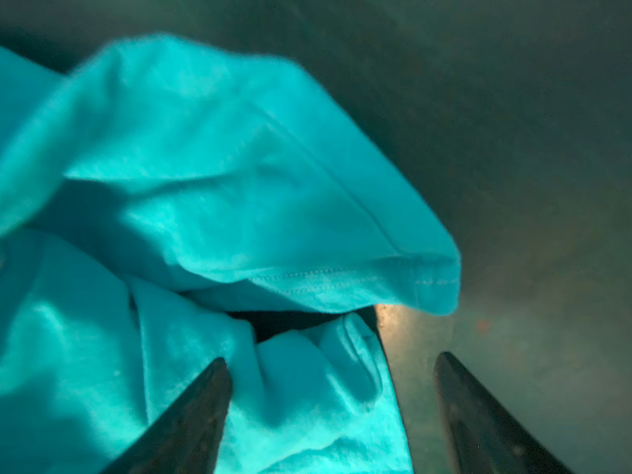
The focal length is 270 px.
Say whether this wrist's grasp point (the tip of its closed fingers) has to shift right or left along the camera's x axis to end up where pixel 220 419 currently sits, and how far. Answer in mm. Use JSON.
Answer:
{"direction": "left", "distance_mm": 34}

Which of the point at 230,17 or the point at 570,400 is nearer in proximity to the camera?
the point at 230,17

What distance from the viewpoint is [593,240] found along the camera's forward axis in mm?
95

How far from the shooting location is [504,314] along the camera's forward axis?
0.362ft

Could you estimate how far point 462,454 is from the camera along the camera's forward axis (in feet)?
0.265

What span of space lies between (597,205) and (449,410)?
3.37 inches

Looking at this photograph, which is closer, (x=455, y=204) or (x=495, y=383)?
(x=455, y=204)

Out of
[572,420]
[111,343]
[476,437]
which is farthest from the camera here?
[572,420]

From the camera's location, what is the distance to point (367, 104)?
9.4cm

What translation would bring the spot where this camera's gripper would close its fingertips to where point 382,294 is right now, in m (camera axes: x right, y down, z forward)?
(0.025, -0.025, 0.010)

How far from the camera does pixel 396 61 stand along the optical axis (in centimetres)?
8.8

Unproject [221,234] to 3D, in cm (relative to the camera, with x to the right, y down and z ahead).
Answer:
(-3.7, -0.1, 10.5)

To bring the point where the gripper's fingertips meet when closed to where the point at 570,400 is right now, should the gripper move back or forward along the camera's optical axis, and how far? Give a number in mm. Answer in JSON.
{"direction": "forward", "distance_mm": 21}

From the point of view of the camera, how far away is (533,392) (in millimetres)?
120

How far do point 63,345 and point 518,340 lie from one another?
17.5cm

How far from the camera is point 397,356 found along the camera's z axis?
127 mm

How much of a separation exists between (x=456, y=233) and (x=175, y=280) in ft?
0.387

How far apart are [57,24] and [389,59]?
12.7cm

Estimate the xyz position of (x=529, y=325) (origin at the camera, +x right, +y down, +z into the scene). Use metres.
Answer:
(0.090, 0.035, 0.110)

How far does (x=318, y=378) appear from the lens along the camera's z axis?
0.110 metres

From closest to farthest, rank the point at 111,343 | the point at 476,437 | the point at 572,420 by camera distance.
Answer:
the point at 476,437 < the point at 111,343 < the point at 572,420

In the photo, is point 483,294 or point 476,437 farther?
point 483,294

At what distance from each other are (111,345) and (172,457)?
0.171 feet

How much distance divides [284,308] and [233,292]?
0.075 ft

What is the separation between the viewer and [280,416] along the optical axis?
0.105m

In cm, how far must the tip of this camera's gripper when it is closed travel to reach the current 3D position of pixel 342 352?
2.2

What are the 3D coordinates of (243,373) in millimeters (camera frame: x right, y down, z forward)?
(-27, 49, 104)
